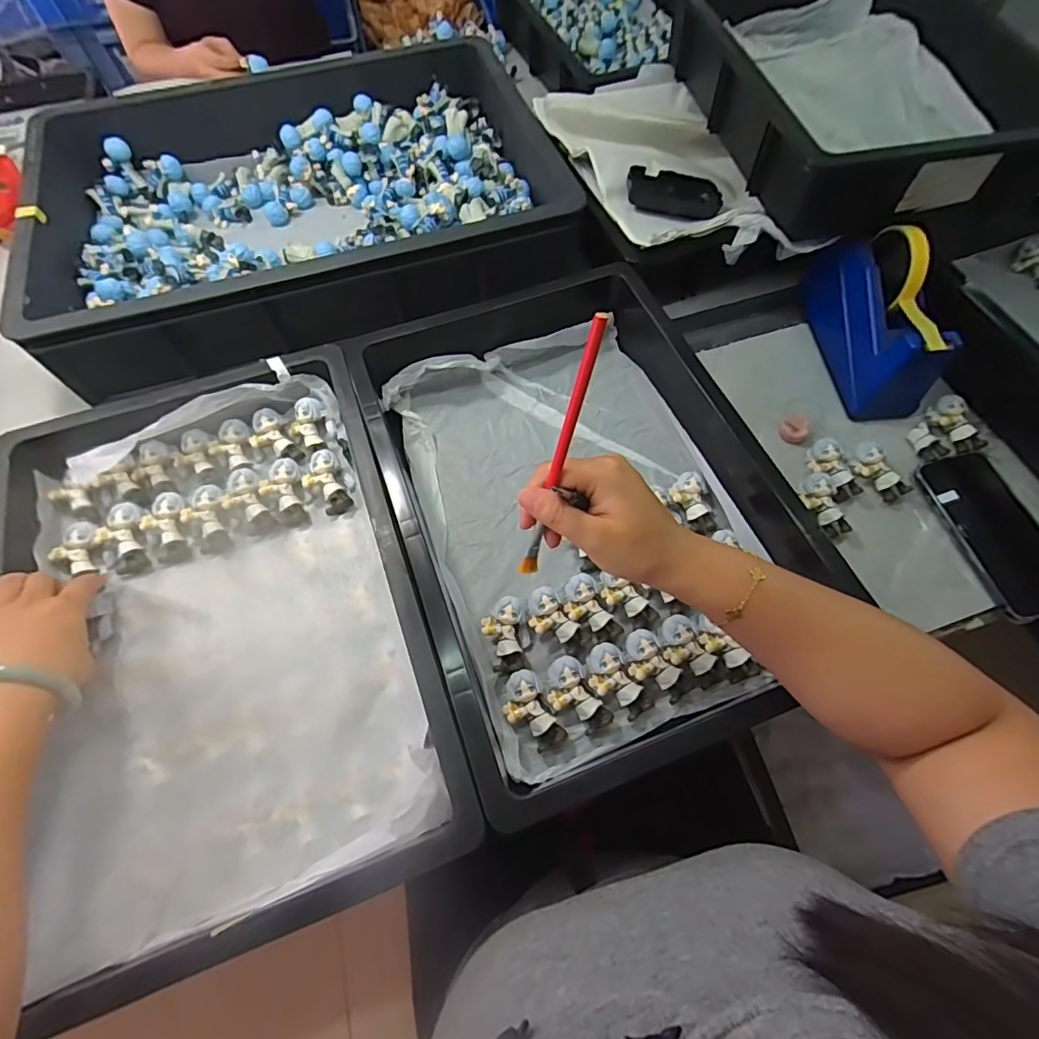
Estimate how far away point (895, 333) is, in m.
0.533
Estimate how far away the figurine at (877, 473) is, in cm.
53.3
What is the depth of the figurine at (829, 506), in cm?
51.1
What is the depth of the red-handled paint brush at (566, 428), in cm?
29.1
